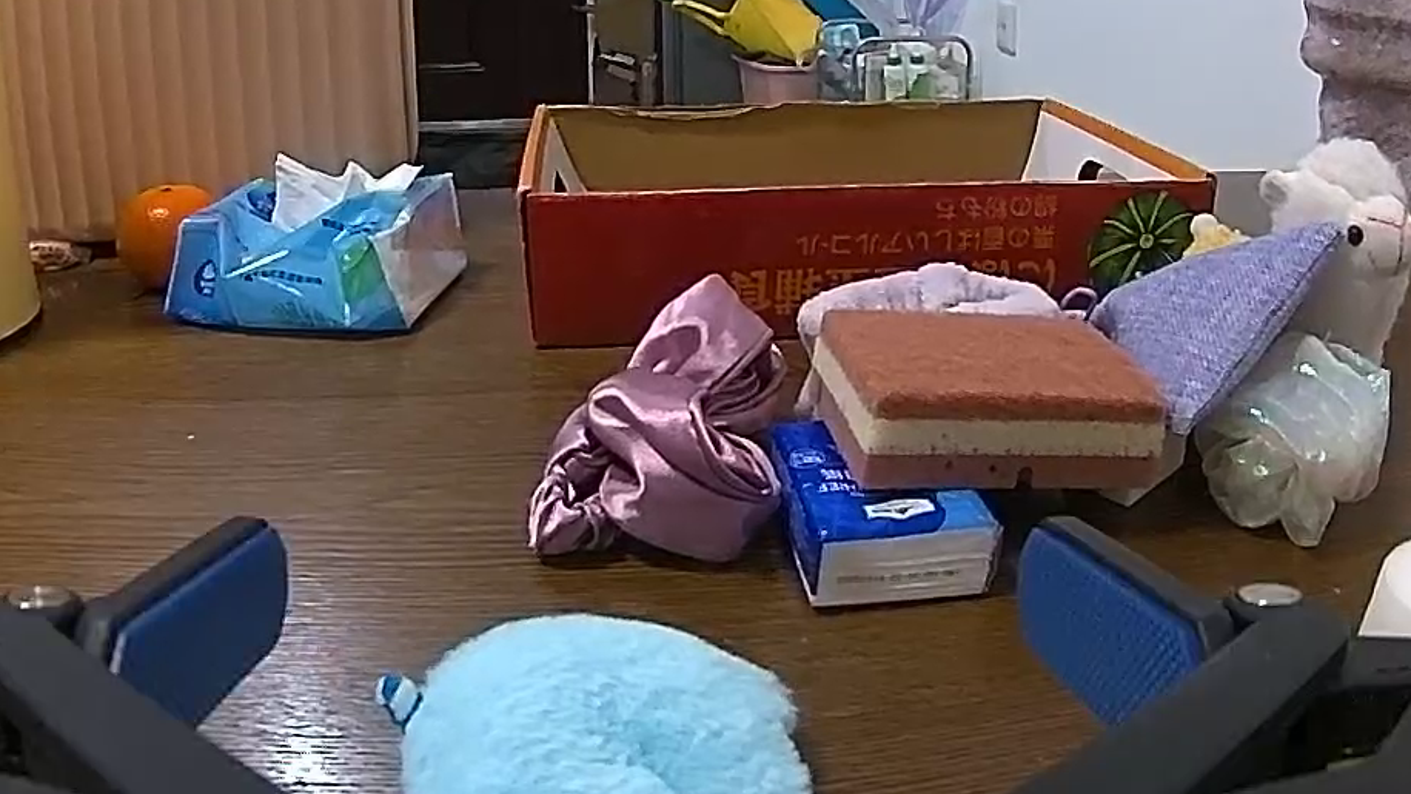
If the robot picked up the open orange cardboard box at [864, 219] and carried it to the small blue tissue packet, would that object end up farther from the camera or closer to it than where it started? Answer in JSON.
=> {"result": "closer"}
Considering only horizontal position, should the brown-topped sponge be moved right or left to be centred in the frame? Answer in JSON.
=> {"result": "left"}
The plush alpaca stays where it is. Does the fluffy blue puff need to be moved left or right to reach it? Answer in JSON.
=> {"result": "right"}
